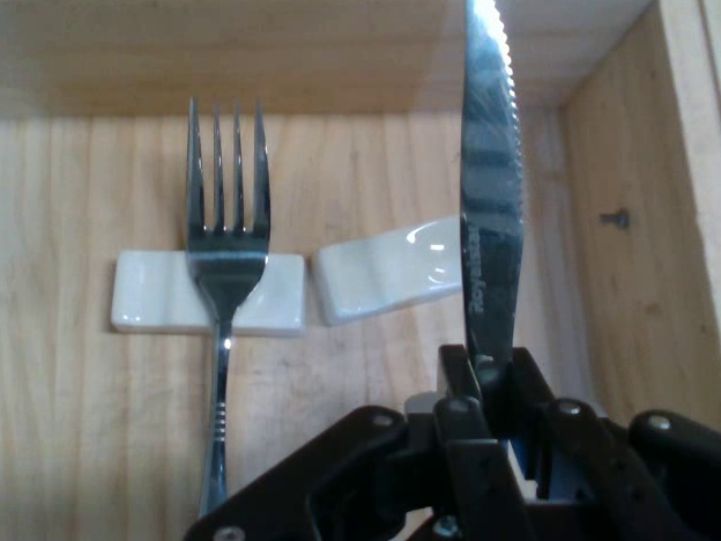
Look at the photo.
Need the closer of the spot at pixel (121, 193) and the blade at pixel (492, 205) to the camera. Answer in a sentence. I'd say the blade at pixel (492, 205).
Need the closer of the spot at pixel (246, 234) and the spot at pixel (461, 413) to the camera. Answer in a sentence. I'd say the spot at pixel (461, 413).
Need the closer of the spot at pixel (482, 216) and the spot at pixel (371, 257) to the camera. Answer in a sentence. I'd say the spot at pixel (482, 216).
